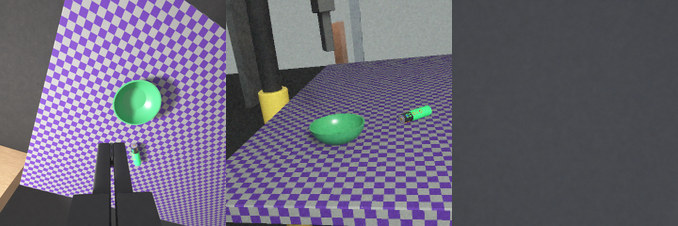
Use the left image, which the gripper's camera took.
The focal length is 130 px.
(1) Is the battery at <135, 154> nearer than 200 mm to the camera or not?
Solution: no
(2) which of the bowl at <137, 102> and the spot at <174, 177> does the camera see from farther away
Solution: the spot at <174, 177>
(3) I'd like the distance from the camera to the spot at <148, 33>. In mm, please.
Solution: 240 mm
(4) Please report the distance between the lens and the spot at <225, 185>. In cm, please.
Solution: 45.5 cm
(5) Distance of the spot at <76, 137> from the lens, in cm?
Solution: 34.7 cm
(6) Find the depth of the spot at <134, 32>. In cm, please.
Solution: 23.9 cm
